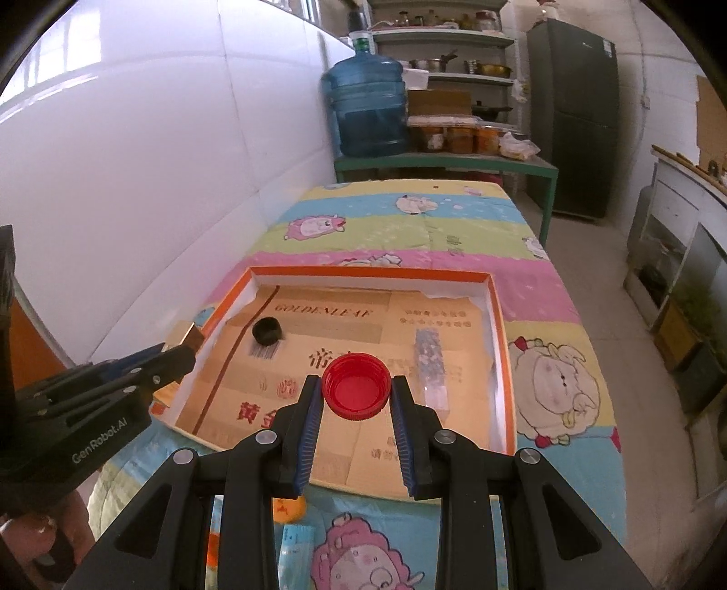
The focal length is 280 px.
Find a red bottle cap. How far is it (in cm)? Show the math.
Location: (357, 381)
Endpoints: (356, 352), (356, 420)
Size in pixels = 420 - 352 = 68 px
Real size ≈ 3.0 cm
Depth = focal length · real size / size in pixels = 280 · 3.0 / 68 = 12.4 cm
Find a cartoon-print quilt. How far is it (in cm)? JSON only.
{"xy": [367, 543], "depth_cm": 13.7}
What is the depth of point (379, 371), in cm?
12.1
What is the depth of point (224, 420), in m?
0.220
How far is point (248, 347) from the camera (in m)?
0.273
